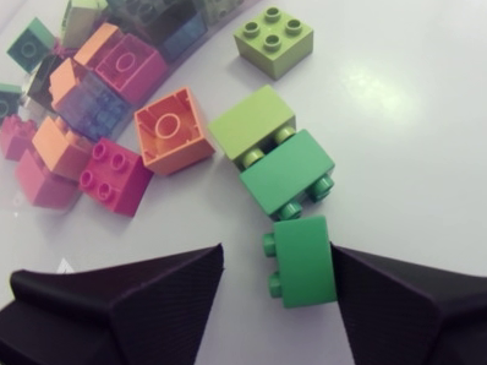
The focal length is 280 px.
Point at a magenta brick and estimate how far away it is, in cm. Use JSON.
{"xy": [116, 175], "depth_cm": 12.4}
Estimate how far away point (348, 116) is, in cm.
13.9
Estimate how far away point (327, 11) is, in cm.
15.9
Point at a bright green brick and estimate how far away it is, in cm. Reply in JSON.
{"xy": [301, 283], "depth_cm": 9.4}
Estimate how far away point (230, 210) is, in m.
0.132
